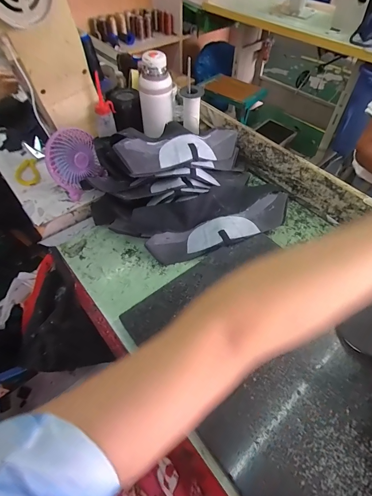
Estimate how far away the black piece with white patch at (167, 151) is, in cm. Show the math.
Edge pixels: (119, 158), (235, 149)
True size: about 25.5 cm
Size in pixels = sqrt((235 - 119)^2 + (158 - 149)^2) = 116 px
Focal length: about 280 px
Depth = focal length * true size / size in pixels = 280 * 25.5 / 116 = 61.6 cm
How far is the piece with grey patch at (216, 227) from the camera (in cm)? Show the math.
Edge pixels: (150, 253), (287, 203)
True size: about 30.8 cm
Size in pixels = sqrt((287 - 150)^2 + (253 - 203)^2) = 146 px
Depth = focal length * true size / size in pixels = 280 * 30.8 / 146 = 59.1 cm
